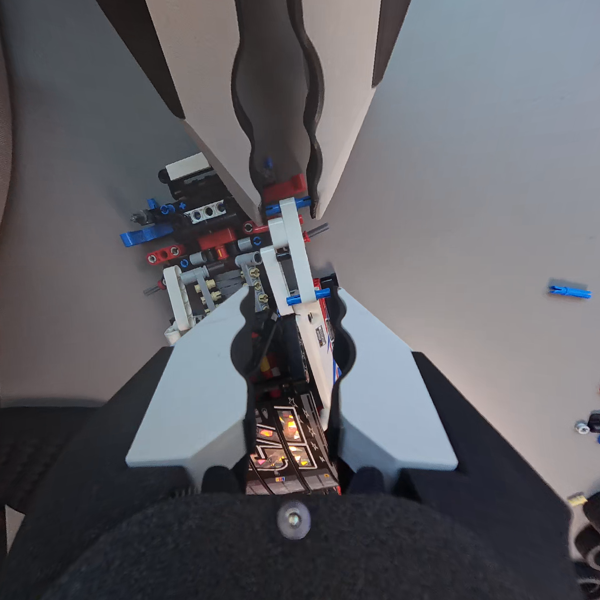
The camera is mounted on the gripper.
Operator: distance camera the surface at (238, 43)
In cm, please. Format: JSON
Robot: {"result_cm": 9.5}
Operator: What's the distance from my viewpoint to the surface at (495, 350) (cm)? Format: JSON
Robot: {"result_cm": 21.2}
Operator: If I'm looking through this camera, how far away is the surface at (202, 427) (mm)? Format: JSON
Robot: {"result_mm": 67}
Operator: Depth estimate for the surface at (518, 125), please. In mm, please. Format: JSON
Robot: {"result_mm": 171}
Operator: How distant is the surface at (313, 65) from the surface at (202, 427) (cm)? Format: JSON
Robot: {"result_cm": 12.2}
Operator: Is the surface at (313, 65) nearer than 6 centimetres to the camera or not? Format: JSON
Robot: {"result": false}
